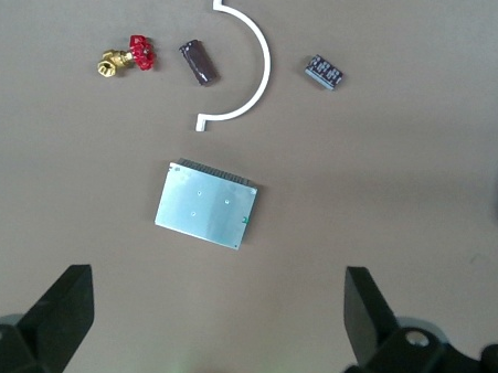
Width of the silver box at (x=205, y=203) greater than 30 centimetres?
no

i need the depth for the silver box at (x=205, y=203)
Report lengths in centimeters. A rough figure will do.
62

